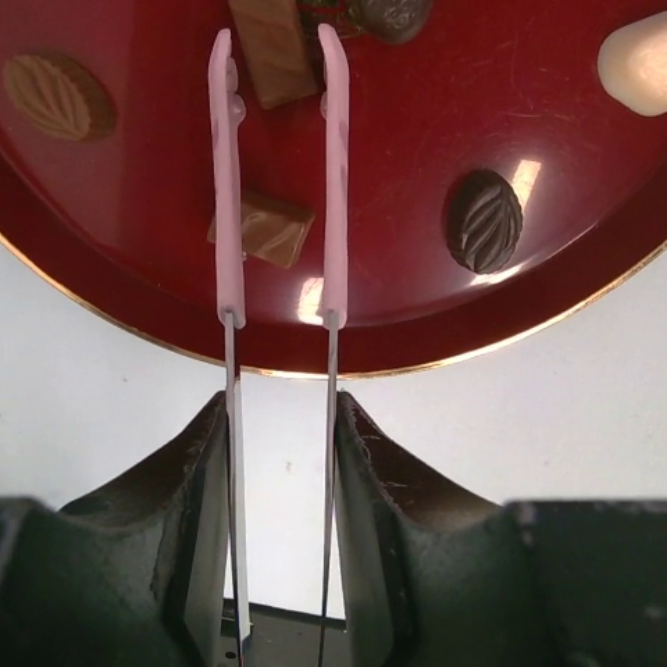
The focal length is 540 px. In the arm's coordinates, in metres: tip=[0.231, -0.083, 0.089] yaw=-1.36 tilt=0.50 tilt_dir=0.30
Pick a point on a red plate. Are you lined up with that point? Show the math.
Red plate: pixel (118, 236)
Spot straight below the gripper: (293, 311)
Offset right in the image ≈ -0.068 m
Offset up in the image ≈ 0.031 m
Image right, in the arm's axes = (cos(yaw), sin(yaw)) = (cos(-1.36), sin(-1.36)) = (0.209, -0.978)
Image up, in the arm's axes = (-sin(yaw), cos(yaw)) = (0.978, 0.209)
Move = offset right × image right + offset up × image up = -0.068 × (0.209, -0.978) + 0.031 × (0.978, 0.209) = (0.016, 0.073) m
Goal = tip + move = (0.231, -0.083) + (0.016, 0.073) = (0.247, -0.010) m
Distance to move = √(0.016² + 0.073²) = 0.075 m
Lined up (within 0.02 m)? 0.075 ≥ 0.02, so no
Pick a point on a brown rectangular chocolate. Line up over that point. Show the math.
Brown rectangular chocolate: pixel (274, 56)
Spot straight below the gripper: (293, 311)
Offset right in the image ≈ -0.005 m
Offset up in the image ≈ 0.091 m
Image right, in the arm's axes = (cos(yaw), sin(yaw)) = (cos(-1.36), sin(-1.36)) = (0.209, -0.978)
Image up, in the arm's axes = (-sin(yaw), cos(yaw)) = (0.978, 0.209)
Move = offset right × image right + offset up × image up = -0.005 × (0.209, -0.978) + 0.091 × (0.978, 0.209) = (0.088, 0.024) m
Goal = tip + move = (0.231, -0.083) + (0.088, 0.024) = (0.319, -0.059) m
Distance to move = √(0.088² + 0.024²) = 0.091 m
Lined up already (within 0.02 m)? 0.091 ≥ 0.02, so no
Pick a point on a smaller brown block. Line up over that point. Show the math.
Smaller brown block: pixel (268, 232)
Spot straight below the gripper: (293, 311)
Offset right in the image ≈ -0.008 m
Offset up in the image ≈ 0.035 m
Image right, in the arm's axes = (cos(yaw), sin(yaw)) = (cos(-1.36), sin(-1.36)) = (0.209, -0.978)
Image up, in the arm's axes = (-sin(yaw), cos(yaw)) = (0.978, 0.209)
Move = offset right × image right + offset up × image up = -0.008 × (0.209, -0.978) + 0.035 × (0.978, 0.209) = (0.033, 0.015) m
Goal = tip + move = (0.231, -0.083) + (0.033, 0.015) = (0.264, -0.068) m
Distance to move = √(0.033² + 0.015²) = 0.036 m
Lined up already (within 0.02 m)? 0.036 ≥ 0.02, so no
